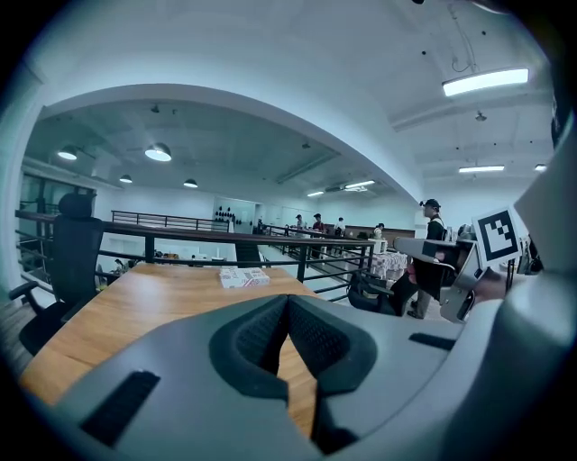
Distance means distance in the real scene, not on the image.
straight-line distance the spot at pixel (329,201) to the spot at pixel (190,288): 8.23 meters
farther from viewpoint the small printed box at (243,277) vs the spot at pixel (398,269): The spot at pixel (398,269)
camera range to the railing at (180,233): 0.85 meters
